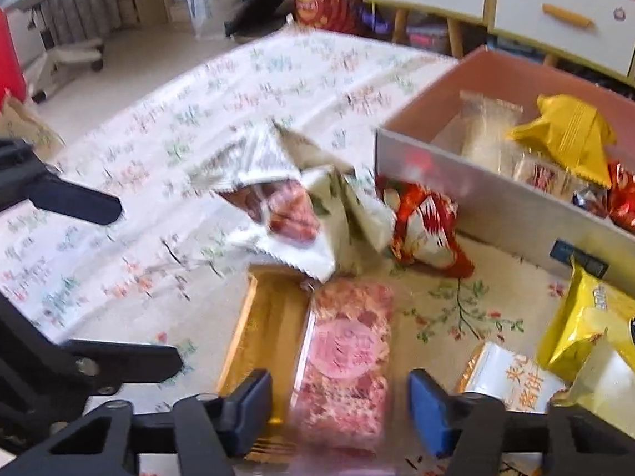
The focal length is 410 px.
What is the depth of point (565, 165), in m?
0.218
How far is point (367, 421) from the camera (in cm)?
13.8
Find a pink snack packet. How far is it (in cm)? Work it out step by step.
Pixel: (348, 360)
Opposite edges: (306, 360), (386, 367)
Apparent size = √((386 - 306)² + (367 - 360)²) = 80 px
Physical size ≈ 3.0 cm
Depth = focal length × physical size / apparent size = 410 × 3.0 / 80 = 15.4 cm
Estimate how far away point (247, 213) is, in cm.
24.6
